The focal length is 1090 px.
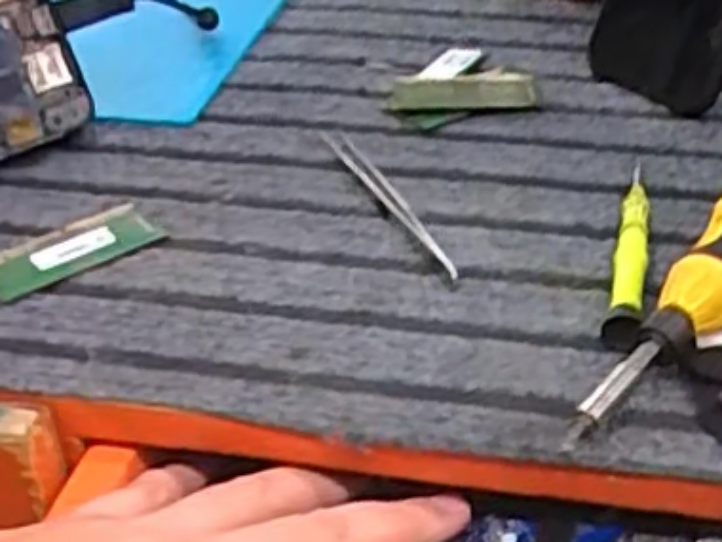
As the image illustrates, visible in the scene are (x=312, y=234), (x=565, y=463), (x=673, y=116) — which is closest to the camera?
(x=565, y=463)

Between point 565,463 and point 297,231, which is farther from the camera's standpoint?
point 297,231

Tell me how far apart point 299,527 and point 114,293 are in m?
0.141

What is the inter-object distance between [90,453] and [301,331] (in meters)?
0.083

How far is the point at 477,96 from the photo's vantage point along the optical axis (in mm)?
528

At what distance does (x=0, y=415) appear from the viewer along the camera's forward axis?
0.368 meters

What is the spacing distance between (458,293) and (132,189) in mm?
167

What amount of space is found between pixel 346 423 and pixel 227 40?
32.3cm

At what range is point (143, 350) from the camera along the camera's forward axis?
0.387m

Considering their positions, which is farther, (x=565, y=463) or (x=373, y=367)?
(x=373, y=367)

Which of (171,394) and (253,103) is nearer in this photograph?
(171,394)

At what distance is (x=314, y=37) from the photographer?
2.038 ft

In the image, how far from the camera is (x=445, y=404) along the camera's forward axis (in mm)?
351

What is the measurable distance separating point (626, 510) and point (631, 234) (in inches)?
4.60

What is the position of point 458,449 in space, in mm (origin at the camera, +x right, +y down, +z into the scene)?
(30, 55, 334)

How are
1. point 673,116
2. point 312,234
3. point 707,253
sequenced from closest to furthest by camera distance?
point 707,253 < point 312,234 < point 673,116

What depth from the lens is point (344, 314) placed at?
39.7 centimetres

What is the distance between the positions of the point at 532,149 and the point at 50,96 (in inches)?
8.80

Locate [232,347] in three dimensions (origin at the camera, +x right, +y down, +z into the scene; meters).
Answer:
(-0.045, 0.027, 0.386)

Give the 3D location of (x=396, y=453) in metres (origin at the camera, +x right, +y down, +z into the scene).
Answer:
(0.011, 0.058, 0.342)

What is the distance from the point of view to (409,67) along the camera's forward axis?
577mm

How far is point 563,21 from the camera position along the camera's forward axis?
612 mm

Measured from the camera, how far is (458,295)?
39.9 centimetres
